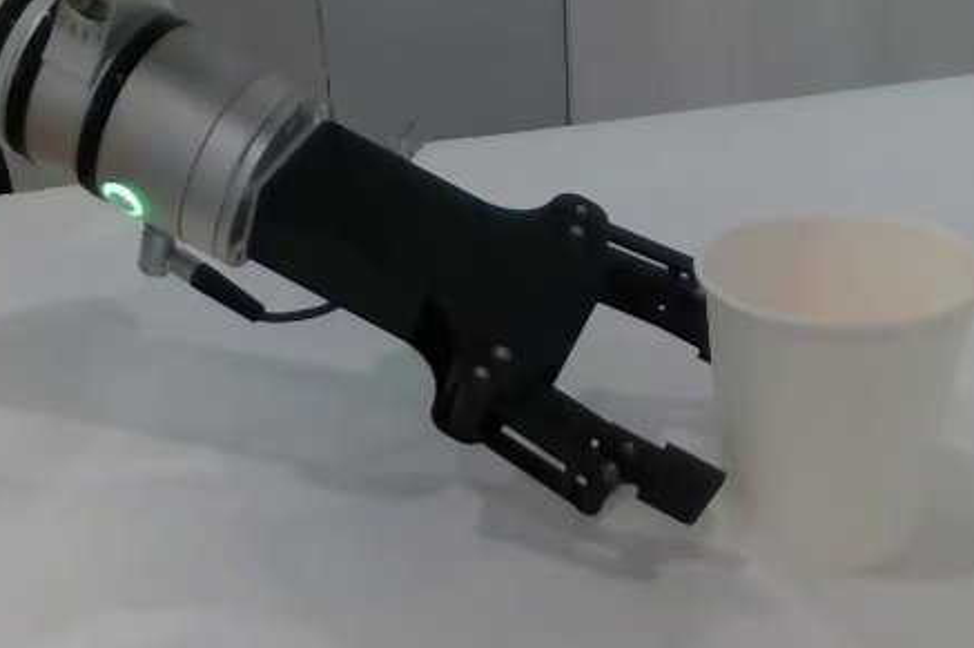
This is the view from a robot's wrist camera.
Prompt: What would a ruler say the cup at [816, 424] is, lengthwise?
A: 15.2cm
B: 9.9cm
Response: B

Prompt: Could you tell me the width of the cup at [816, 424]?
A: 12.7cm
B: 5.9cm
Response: B

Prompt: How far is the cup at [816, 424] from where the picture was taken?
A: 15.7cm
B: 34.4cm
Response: B

